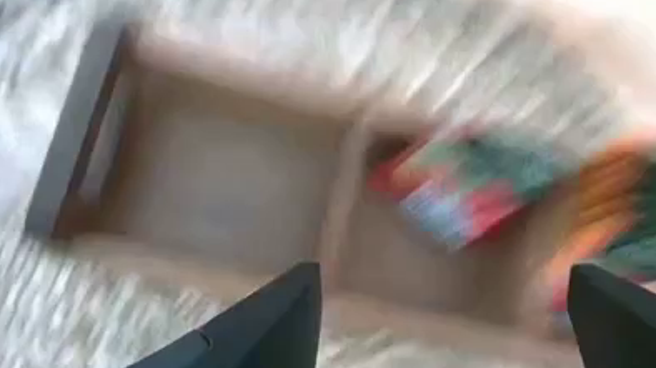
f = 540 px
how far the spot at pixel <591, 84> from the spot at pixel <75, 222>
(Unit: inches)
about 9.2 inches

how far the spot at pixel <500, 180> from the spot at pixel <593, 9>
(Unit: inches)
about 5.6 inches

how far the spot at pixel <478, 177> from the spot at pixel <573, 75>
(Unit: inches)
about 4.2 inches

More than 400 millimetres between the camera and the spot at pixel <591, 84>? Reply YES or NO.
NO

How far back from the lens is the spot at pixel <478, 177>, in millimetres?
about 182 millimetres

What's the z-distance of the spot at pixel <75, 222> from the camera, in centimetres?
about 21.4 centimetres

